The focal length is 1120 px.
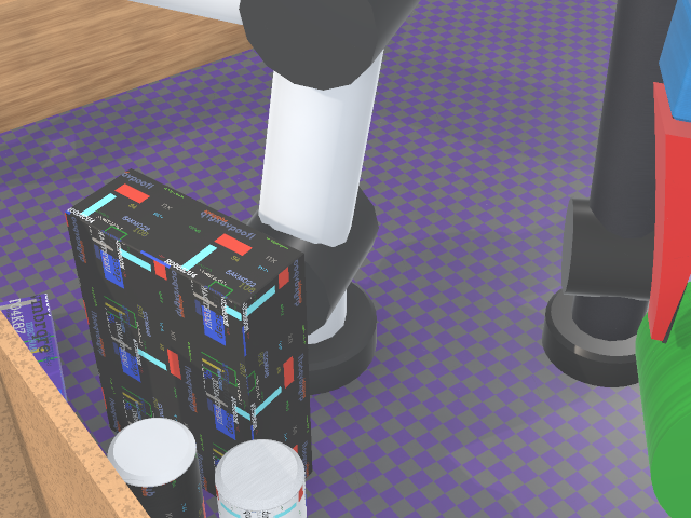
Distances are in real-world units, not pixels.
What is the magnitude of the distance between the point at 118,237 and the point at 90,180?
422mm

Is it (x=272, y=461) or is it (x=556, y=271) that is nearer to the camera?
(x=272, y=461)

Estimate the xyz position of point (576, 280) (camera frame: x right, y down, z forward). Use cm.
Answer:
(17.1, 1.6, 83.5)

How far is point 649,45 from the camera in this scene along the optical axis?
0.753 meters

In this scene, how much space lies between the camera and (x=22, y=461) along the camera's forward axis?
71.2 centimetres

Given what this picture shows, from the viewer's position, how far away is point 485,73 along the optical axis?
1.255 m

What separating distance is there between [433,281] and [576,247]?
19.0 centimetres

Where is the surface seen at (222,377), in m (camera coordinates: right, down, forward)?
(-0.078, 0.075, 0.712)

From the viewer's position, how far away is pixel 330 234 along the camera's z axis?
2.664 feet

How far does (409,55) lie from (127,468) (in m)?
0.746

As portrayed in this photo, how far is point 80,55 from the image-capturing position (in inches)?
46.76

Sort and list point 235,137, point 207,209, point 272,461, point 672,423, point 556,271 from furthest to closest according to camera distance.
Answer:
1. point 235,137
2. point 556,271
3. point 207,209
4. point 272,461
5. point 672,423

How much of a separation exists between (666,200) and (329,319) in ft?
1.649

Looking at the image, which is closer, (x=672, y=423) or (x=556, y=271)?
(x=672, y=423)

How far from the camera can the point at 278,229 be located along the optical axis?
81.0 centimetres

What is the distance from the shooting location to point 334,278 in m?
0.818

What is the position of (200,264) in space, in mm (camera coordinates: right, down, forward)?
(-88, 4, 683)

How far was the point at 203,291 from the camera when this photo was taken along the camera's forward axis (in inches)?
26.45

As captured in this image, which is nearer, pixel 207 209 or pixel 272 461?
pixel 272 461

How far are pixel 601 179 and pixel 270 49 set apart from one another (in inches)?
10.69

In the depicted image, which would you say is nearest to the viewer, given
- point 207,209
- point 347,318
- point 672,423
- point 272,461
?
point 672,423

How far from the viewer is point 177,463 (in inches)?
26.18

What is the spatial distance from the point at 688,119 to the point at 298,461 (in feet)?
1.213
